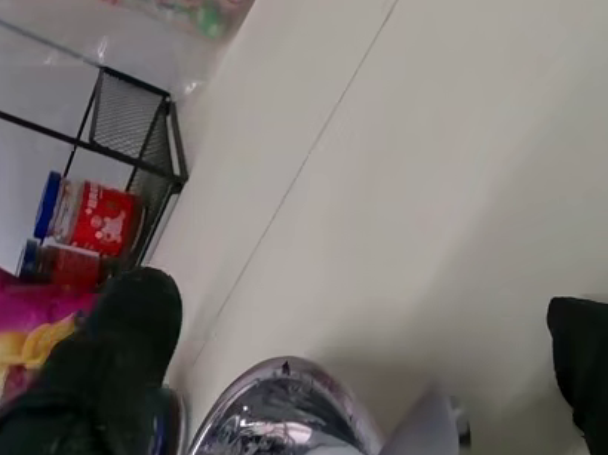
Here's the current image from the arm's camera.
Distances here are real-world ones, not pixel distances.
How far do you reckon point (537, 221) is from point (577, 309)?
3.5 cm
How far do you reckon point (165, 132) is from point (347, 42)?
30.9 cm
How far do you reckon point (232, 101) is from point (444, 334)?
27.4 cm
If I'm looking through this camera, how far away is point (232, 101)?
37.8 cm
